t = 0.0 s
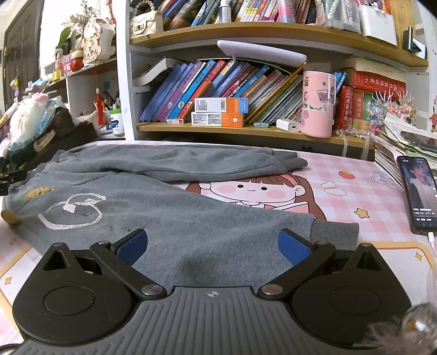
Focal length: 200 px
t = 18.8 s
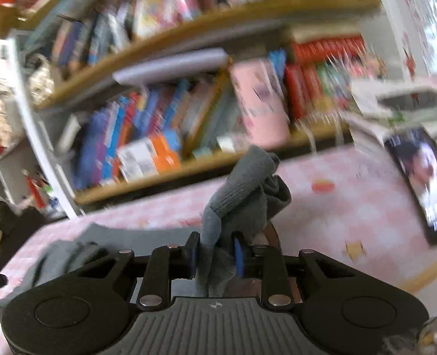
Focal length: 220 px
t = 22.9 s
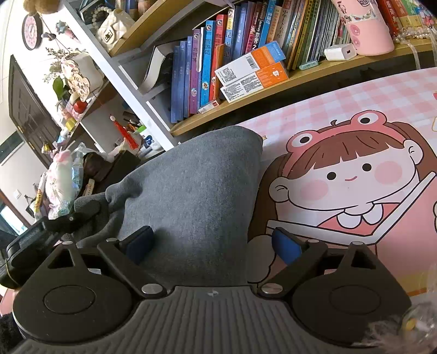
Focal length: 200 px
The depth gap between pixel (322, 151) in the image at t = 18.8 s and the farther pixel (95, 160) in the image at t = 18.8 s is 118 millimetres.
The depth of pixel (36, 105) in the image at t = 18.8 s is 406 millimetres.
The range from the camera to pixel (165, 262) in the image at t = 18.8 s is 78 millimetres.
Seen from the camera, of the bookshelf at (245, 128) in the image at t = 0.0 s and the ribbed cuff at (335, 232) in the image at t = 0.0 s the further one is the bookshelf.
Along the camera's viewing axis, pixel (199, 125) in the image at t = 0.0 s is 558 millimetres out.
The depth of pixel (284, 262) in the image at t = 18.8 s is 79 millimetres.
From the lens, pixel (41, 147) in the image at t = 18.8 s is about 431 millimetres away.
